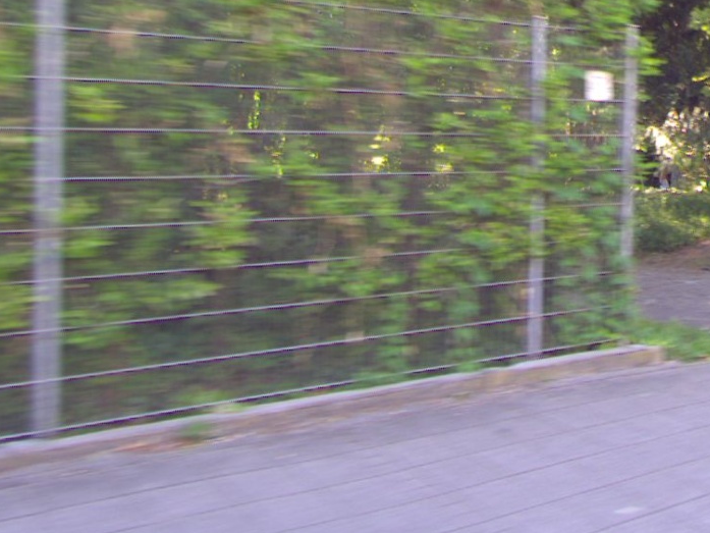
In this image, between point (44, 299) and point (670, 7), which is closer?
point (44, 299)

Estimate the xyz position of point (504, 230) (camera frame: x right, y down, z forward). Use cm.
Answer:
(83, -18, 561)

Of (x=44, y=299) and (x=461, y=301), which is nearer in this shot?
(x=44, y=299)

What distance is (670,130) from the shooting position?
48.8 ft

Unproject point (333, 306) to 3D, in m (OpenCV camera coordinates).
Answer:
(-0.16, 0.34, 9.57)

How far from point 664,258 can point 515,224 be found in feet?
28.4

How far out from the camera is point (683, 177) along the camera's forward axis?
49.3 ft

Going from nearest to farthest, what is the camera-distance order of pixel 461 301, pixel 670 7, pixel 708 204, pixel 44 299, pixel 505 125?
pixel 44 299, pixel 505 125, pixel 461 301, pixel 708 204, pixel 670 7

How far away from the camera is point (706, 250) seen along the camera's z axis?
1337 centimetres

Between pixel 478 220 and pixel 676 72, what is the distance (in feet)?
41.3

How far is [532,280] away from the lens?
6251mm

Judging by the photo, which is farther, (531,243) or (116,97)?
(531,243)

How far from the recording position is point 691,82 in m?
16.0

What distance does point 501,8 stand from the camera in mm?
5816

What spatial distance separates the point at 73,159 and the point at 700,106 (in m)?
12.1

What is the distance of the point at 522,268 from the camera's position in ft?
18.9

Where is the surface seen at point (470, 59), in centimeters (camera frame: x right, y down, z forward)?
(61, -106, 537)

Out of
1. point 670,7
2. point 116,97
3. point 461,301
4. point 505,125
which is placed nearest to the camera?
point 116,97

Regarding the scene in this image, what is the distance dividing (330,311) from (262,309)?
5.03 feet

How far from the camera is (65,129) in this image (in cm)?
466

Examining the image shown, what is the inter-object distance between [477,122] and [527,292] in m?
1.24

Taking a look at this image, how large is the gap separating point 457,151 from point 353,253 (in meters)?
0.76

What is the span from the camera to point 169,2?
460cm
